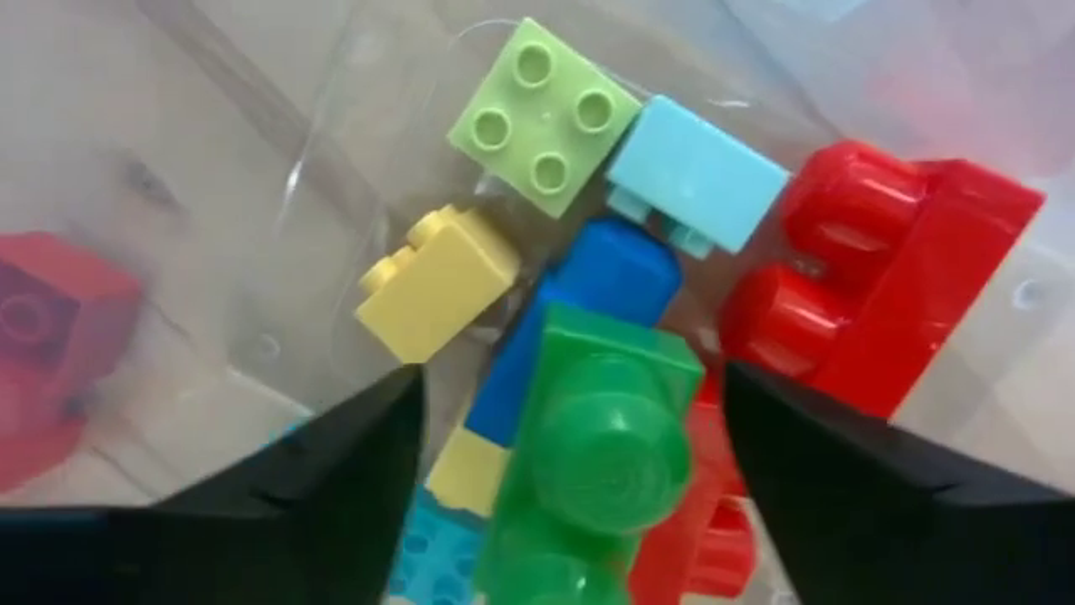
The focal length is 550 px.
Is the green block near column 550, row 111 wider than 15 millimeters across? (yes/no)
Yes.
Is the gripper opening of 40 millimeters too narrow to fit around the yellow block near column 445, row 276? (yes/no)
No.
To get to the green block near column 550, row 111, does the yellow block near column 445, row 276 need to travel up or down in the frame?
up
